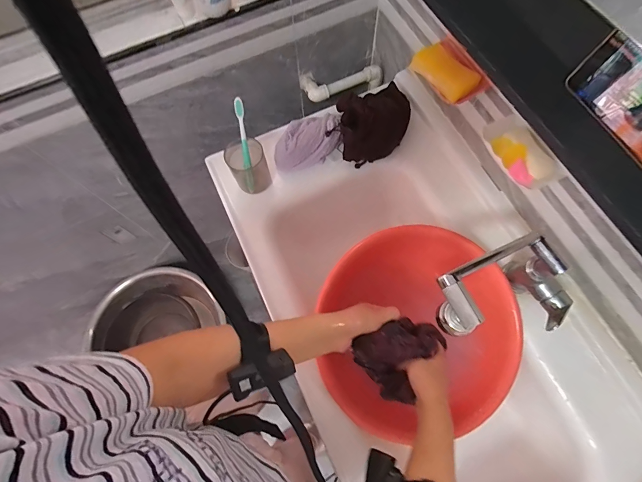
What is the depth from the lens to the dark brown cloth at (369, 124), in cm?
71.8
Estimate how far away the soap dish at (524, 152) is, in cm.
52.6
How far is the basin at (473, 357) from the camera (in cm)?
62.1
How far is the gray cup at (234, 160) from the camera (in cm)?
70.7
